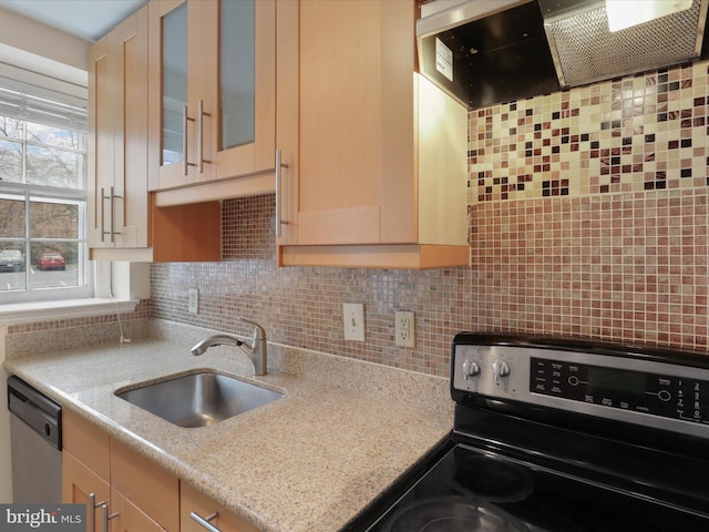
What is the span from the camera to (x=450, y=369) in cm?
111

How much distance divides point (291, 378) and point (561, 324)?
36.8 inches

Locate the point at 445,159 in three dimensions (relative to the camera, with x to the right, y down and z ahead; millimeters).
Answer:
(230, -269, 1008)

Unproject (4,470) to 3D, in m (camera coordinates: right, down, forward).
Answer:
(-1.49, 0.87, 1.71)

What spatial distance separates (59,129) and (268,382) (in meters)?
1.83

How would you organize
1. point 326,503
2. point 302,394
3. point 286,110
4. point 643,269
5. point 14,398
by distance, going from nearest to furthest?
point 326,503, point 643,269, point 286,110, point 302,394, point 14,398

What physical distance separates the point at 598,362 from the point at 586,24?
2.24 ft

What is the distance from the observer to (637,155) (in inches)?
36.0

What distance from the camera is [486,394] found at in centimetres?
99

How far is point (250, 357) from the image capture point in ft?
5.04

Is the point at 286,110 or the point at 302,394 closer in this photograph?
the point at 286,110

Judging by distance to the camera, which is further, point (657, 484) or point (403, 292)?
point (403, 292)

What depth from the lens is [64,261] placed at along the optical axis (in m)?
2.16

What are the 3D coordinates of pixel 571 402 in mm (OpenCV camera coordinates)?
(480, 303, 887)

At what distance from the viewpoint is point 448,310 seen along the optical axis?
117 centimetres

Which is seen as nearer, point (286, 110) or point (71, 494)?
point (286, 110)

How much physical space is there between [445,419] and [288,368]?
662 millimetres

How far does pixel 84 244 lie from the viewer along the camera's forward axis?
222cm

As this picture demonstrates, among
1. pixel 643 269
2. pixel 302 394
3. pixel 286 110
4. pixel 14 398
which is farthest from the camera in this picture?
pixel 14 398

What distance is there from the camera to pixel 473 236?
113 cm

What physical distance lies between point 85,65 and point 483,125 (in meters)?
1.98

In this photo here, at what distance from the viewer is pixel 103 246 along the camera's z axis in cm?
181

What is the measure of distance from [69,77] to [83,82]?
69 millimetres
